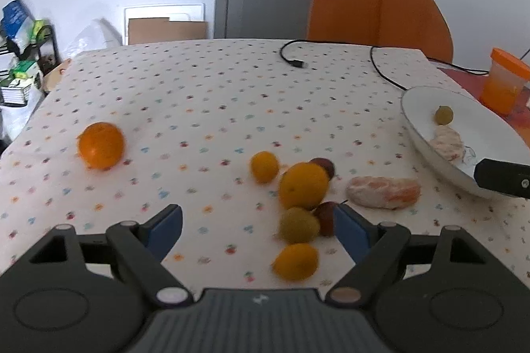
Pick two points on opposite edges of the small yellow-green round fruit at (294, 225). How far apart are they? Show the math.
Real size ≈ 2.7 cm
Opposite edges: (279, 225), (319, 225)
Size in the image = 319 − 279 = 40 px
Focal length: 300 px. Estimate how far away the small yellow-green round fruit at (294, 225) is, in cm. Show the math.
Distance = focal length × real size ÷ size in the image = 300 × 2.7 ÷ 40 = 20.2 cm
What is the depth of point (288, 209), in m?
0.21
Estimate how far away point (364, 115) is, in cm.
34.6
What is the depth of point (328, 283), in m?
0.18
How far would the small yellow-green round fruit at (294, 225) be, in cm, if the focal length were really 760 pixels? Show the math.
Distance = focal length × real size ÷ size in the image = 760 × 2.7 ÷ 40 = 51.3 cm
